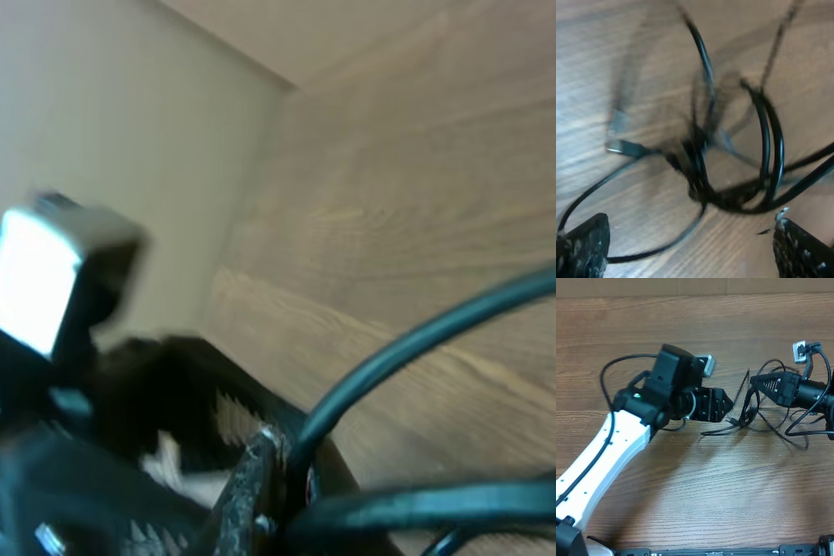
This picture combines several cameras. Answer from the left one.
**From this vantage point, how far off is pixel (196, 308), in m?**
~0.954 meters.

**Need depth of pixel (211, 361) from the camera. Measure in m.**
~0.219 meters.

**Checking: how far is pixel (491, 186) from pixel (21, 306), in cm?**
~36.0 centimeters.

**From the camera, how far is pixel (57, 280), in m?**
~0.164 meters.

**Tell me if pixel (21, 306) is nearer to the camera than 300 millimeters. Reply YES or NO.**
YES.

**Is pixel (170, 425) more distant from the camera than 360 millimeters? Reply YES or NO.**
NO.

